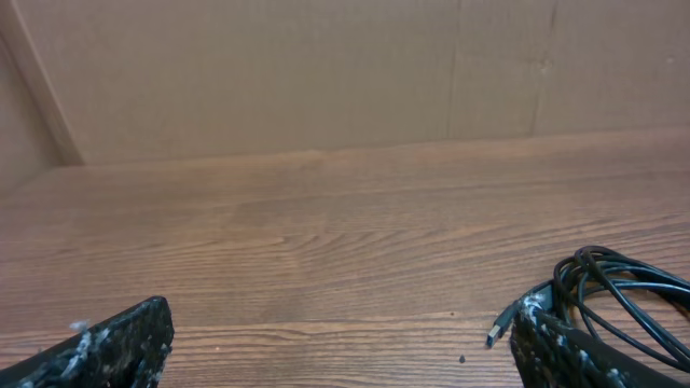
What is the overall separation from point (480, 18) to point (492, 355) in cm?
47.4

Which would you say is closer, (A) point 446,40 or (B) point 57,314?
(B) point 57,314

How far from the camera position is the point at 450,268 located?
0.341 m

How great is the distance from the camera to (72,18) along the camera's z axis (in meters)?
0.524

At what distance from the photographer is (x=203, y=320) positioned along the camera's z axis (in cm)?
30.9

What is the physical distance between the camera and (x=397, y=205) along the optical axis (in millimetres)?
446

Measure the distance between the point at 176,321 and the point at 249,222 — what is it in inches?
6.02

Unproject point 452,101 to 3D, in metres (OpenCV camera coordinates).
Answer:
(0.176, -0.154, 0.580)

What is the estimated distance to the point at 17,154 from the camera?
1.935ft

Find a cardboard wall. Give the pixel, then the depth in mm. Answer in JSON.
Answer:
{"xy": [323, 75], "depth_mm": 561}

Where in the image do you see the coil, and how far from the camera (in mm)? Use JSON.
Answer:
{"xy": [577, 275], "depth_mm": 293}

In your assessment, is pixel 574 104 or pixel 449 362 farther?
pixel 574 104

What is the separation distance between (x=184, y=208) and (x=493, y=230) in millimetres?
397

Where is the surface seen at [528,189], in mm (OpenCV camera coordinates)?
(239, -8, 456)

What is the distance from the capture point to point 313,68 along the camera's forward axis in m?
0.556

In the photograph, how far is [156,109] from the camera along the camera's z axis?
1.931ft

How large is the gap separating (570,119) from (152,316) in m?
0.684

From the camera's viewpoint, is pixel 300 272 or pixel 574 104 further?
pixel 574 104

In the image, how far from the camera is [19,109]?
584 mm
